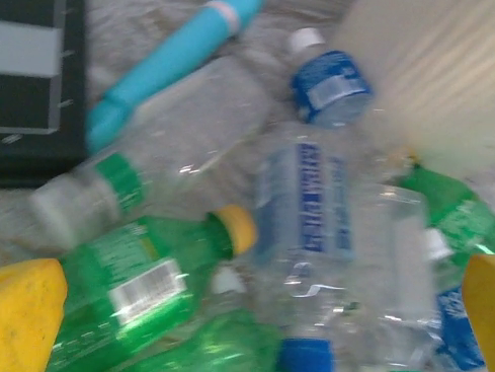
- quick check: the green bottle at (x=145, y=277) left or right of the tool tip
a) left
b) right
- a
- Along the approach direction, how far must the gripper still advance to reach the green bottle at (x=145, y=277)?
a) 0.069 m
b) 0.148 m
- a
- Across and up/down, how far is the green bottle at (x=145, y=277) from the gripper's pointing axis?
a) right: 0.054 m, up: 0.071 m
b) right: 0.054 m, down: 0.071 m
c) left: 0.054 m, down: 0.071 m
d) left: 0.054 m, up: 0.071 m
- c
